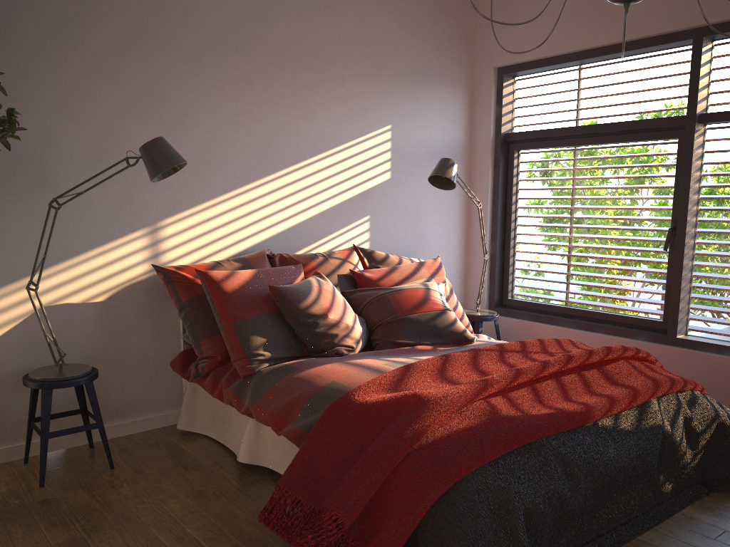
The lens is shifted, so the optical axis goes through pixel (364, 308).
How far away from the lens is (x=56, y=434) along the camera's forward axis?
117 inches

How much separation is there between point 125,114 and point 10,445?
1.82 m

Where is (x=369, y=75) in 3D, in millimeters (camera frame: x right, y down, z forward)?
(32, -1607, 4361)

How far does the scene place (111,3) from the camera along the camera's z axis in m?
3.25

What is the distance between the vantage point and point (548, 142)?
471cm

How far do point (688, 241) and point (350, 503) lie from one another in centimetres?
303

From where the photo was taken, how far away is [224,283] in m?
3.24

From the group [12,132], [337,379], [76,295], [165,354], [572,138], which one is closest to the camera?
[12,132]

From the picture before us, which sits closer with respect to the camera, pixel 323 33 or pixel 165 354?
pixel 165 354

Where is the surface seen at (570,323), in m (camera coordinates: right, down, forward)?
(1.51, 0.11, 4.63)

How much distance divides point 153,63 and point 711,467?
3.49 meters

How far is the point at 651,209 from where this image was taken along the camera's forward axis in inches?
166

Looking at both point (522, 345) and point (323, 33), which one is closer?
point (522, 345)

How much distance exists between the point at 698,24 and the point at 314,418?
10.6ft

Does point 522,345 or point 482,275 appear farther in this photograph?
point 482,275

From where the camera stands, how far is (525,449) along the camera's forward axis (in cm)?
225

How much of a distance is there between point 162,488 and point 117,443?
69 centimetres

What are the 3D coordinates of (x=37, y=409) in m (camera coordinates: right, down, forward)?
(-1.70, 0.53, 3.28)

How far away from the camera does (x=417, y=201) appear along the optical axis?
15.8 feet

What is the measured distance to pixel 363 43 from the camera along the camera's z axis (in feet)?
14.1

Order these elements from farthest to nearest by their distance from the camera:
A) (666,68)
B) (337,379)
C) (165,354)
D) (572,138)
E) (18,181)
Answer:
(572,138), (666,68), (165,354), (18,181), (337,379)

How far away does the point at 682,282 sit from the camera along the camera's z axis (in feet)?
13.1

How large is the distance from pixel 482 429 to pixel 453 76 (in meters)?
3.43
